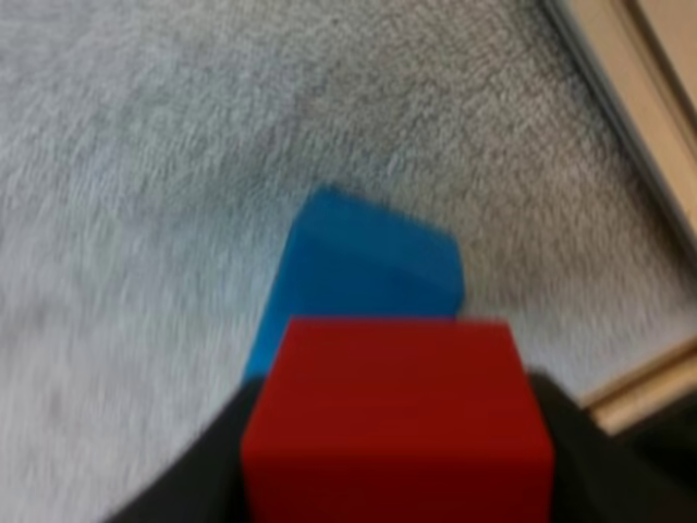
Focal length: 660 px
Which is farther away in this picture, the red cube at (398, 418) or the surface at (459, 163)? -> The surface at (459, 163)
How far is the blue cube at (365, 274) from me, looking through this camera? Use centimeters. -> Around 16.2 centimetres
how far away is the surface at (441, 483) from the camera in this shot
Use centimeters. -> Around 9.2 centimetres
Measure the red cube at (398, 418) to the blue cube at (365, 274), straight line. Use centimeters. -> Around 6.8 centimetres
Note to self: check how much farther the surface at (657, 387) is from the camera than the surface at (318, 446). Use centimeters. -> Around 10.7 centimetres
